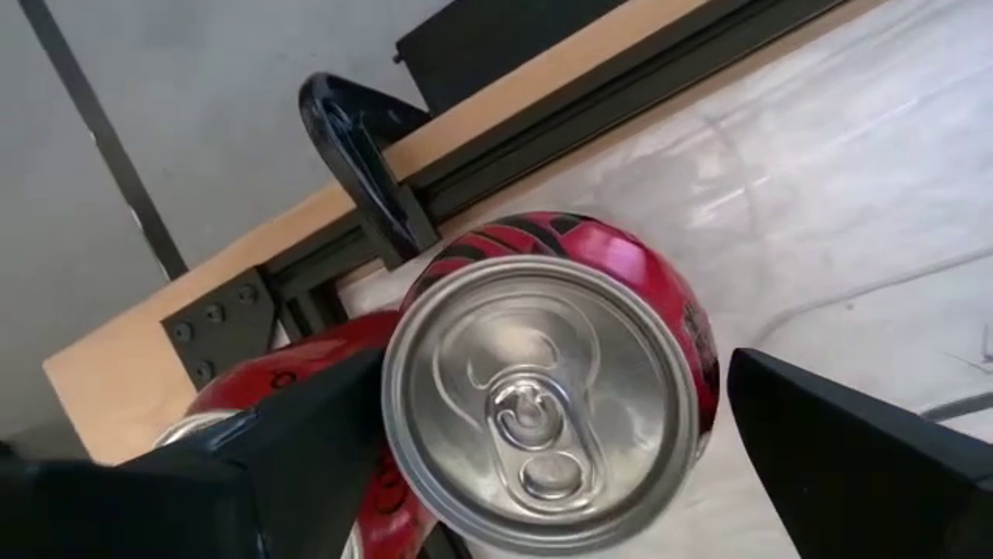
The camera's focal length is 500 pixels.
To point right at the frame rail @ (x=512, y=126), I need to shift 0.6 centimeters to the left and 4.7 centimeters up.
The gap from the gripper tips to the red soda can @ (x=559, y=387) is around 2.0 centimeters.
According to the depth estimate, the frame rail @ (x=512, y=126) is 18.7 centimeters from the camera.
